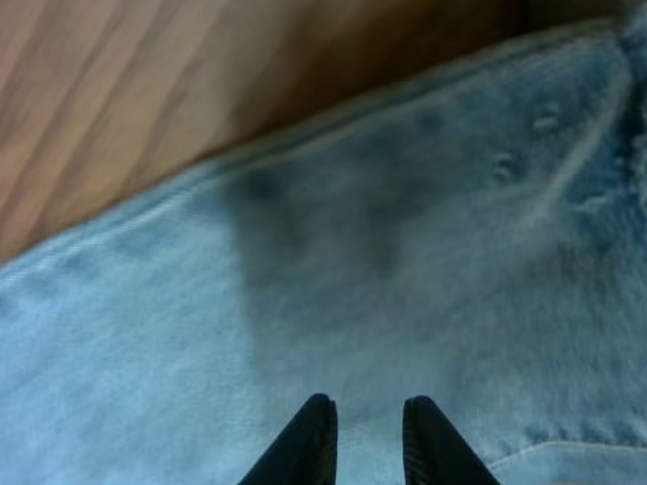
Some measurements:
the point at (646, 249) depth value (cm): 11
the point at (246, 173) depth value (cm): 12
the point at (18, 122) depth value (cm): 12
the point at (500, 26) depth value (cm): 9
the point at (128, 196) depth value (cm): 12
